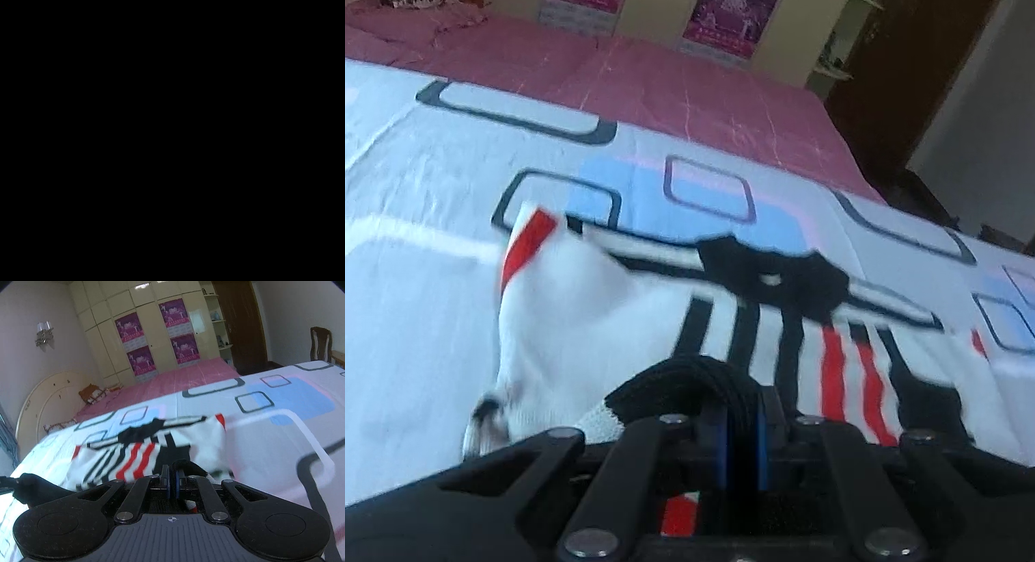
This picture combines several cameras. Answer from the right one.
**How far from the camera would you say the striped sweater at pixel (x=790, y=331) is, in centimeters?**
Around 37.6 centimeters

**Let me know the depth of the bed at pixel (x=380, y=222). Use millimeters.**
Around 340 millimeters

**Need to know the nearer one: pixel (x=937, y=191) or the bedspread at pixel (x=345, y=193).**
The bedspread at pixel (x=345, y=193)

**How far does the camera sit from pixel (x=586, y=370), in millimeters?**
Around 293 millimeters

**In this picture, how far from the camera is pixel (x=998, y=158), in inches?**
Around 104.3 inches

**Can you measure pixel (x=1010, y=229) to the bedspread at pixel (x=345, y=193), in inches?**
Around 117.8 inches

